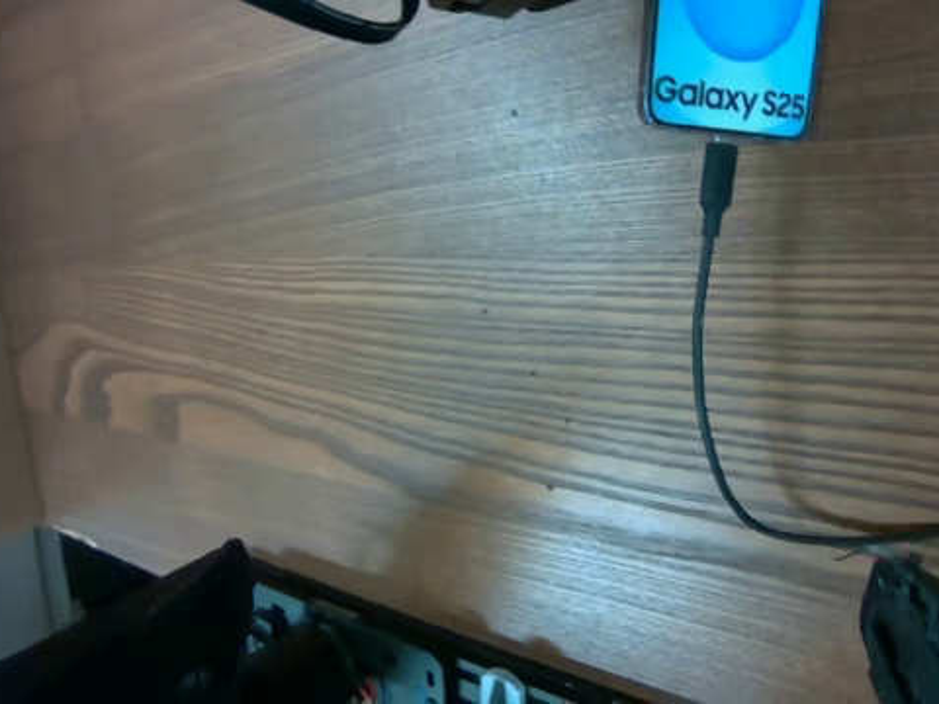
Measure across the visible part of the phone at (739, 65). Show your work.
Actual size: about 6.3 cm
Opposite edges: (644, 61), (816, 70)
Apparent size = sqrt((816 - 644)^2 + (70 - 61)^2) = 172 px
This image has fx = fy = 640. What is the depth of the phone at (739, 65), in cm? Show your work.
Distance = focal length * actual size / apparent size = 640 * 6.3 / 172 = 23.4 cm
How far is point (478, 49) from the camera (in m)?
0.32
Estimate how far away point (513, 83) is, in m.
0.31
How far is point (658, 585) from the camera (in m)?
0.31
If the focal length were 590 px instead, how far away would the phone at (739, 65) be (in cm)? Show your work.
Distance = focal length * actual size / apparent size = 590 * 6.3 / 172 = 21.6 cm
